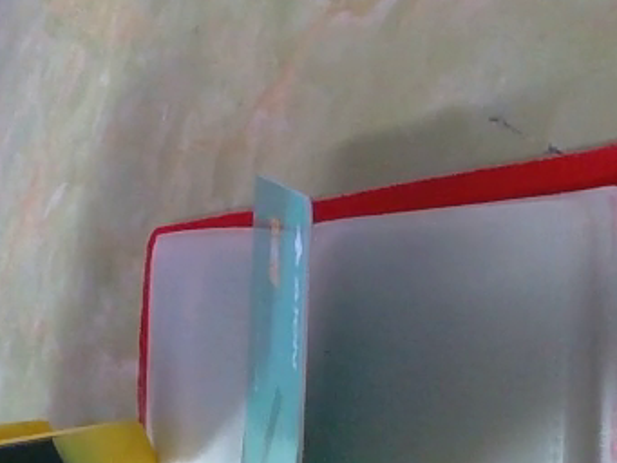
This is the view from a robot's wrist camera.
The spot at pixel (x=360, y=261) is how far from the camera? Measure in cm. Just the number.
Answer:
13.2
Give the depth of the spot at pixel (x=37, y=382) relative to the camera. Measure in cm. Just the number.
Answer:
29.7
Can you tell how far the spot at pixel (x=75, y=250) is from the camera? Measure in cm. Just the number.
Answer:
28.0
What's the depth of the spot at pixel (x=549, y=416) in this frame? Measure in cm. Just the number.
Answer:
9.6
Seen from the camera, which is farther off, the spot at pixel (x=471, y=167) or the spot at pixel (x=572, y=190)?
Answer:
spot at pixel (x=471, y=167)
